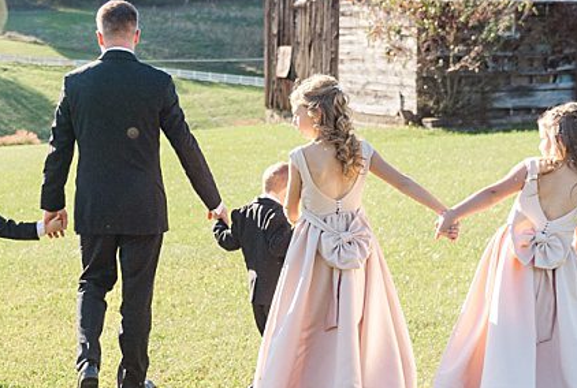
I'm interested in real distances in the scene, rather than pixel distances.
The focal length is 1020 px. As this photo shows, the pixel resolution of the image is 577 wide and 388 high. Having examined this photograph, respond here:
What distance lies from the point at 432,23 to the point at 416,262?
49.3 ft

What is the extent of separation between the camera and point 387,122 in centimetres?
2583

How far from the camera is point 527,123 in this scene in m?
25.2

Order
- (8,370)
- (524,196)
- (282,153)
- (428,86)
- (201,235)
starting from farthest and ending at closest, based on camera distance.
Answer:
(428,86) → (282,153) → (201,235) → (8,370) → (524,196)

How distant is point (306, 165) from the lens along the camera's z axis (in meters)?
5.41

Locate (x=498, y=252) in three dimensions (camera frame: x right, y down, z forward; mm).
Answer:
(1110, 308, 5641)

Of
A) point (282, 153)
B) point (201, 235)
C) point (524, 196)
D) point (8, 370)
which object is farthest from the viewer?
point (282, 153)

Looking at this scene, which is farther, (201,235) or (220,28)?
(220,28)

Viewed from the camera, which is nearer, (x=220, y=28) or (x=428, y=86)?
(x=428, y=86)

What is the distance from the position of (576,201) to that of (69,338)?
3773 millimetres

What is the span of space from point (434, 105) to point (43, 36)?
4491 centimetres

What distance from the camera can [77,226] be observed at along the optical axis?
5.85m

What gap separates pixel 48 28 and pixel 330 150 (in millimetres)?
63873

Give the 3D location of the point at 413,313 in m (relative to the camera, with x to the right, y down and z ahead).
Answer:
(0.96, 0.93, 8.17)

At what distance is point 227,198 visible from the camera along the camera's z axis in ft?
48.1

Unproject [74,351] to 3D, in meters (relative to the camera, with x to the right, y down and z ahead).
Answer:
(-1.49, 1.10, 7.06)

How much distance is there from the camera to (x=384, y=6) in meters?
25.1

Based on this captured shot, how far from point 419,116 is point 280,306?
19.7 m

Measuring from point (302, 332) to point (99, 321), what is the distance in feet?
4.00

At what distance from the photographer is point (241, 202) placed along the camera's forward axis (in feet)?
46.6

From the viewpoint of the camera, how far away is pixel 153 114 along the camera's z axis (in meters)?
5.82

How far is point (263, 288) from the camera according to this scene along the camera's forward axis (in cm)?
589
